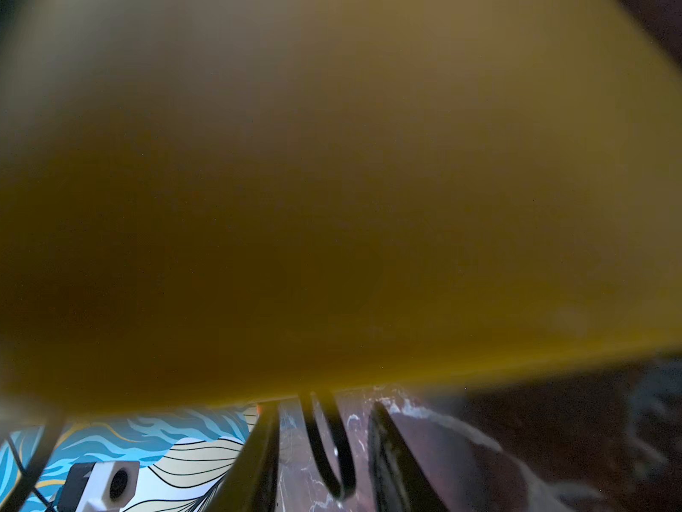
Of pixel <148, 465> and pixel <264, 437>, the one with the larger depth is pixel <148, 465>.
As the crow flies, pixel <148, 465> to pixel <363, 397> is 594 millimetres.
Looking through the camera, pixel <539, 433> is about 67 millimetres away.
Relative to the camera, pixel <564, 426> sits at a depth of 63 millimetres.
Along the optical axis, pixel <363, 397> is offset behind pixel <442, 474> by 52 millimetres.
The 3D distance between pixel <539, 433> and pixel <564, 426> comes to 6 millimetres.
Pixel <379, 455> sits 80 millimetres from the camera.
